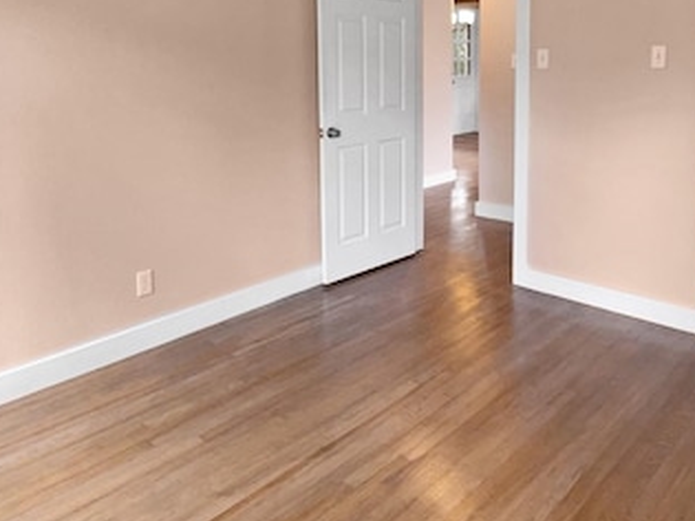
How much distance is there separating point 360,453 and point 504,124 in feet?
14.6

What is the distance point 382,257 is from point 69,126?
2421mm

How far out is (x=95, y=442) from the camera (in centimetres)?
319

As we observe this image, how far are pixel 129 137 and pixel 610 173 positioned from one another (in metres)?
2.54

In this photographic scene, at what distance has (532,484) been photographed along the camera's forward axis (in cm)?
273

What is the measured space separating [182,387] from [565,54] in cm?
276

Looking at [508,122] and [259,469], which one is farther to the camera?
[508,122]

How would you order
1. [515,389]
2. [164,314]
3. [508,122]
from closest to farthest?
1. [515,389]
2. [164,314]
3. [508,122]

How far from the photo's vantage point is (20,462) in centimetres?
305

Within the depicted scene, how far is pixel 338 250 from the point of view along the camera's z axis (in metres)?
5.21

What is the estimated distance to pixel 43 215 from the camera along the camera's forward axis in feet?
12.1

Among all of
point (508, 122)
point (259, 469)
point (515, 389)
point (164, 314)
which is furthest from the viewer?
point (508, 122)

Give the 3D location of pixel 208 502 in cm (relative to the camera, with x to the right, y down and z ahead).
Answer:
(-47, 81, 271)

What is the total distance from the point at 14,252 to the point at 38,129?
54 centimetres

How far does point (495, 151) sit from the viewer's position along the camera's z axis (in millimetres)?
6992

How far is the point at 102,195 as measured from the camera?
392 cm

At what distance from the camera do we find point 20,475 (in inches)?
116

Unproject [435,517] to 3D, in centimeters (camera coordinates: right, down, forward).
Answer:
(28, 82, 255)

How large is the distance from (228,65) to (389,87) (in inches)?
51.1

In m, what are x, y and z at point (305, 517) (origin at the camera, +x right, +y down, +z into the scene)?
(-0.13, 0.83, 2.59)

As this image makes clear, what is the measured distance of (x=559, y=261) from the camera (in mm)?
4855

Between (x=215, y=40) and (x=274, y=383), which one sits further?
(x=215, y=40)
